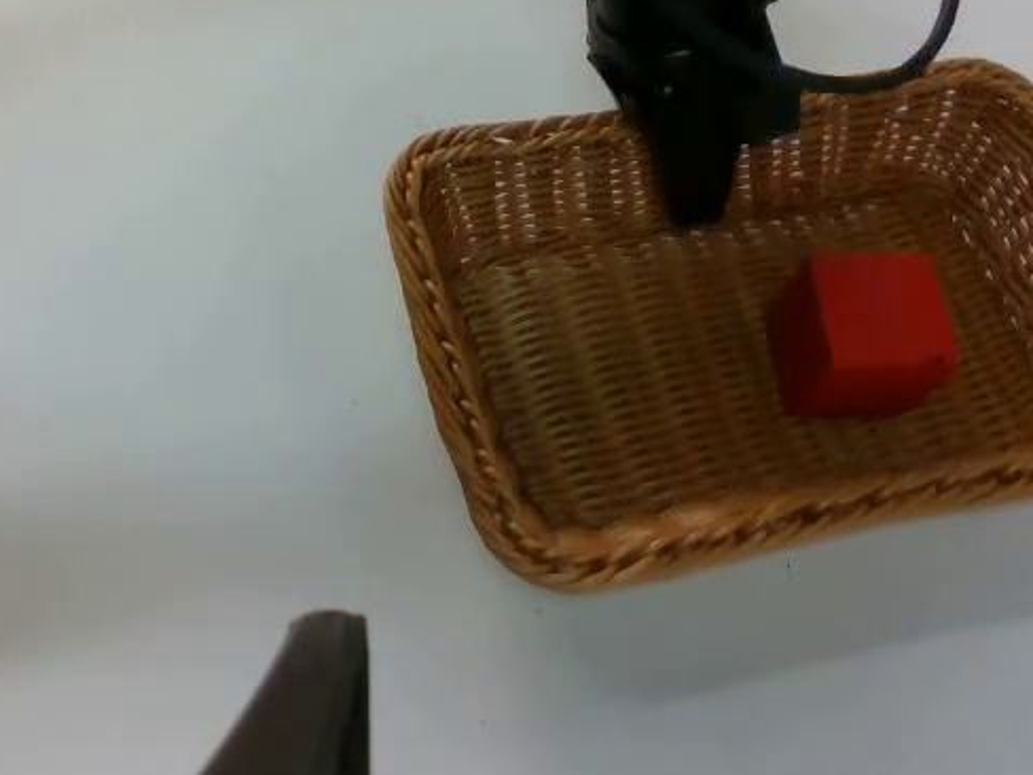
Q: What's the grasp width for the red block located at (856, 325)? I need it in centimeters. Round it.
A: Approx. 7 cm.
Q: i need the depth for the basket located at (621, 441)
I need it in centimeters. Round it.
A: Approx. 51 cm.
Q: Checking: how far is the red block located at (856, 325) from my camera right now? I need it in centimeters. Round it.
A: Approx. 48 cm.
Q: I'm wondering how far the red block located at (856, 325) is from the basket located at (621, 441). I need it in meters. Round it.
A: Approx. 0.10 m.
